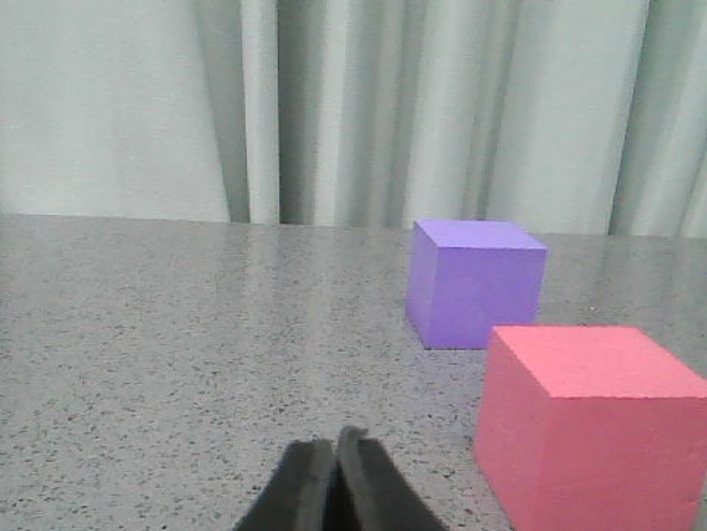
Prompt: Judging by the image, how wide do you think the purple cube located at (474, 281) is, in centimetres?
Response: About 8.0 cm.

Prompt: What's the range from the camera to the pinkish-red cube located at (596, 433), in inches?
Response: Depth: 9.2 in.

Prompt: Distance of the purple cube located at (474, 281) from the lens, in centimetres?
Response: Its depth is about 39.0 cm.

